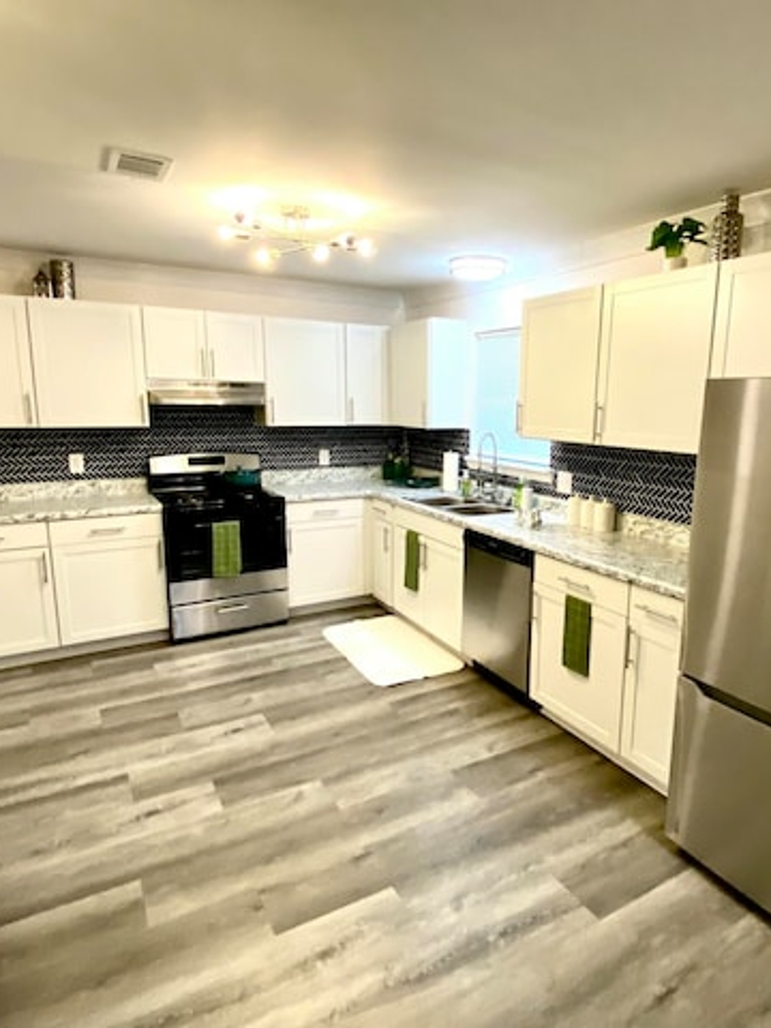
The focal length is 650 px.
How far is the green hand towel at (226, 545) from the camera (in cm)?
418.0
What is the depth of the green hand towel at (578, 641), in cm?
294.7
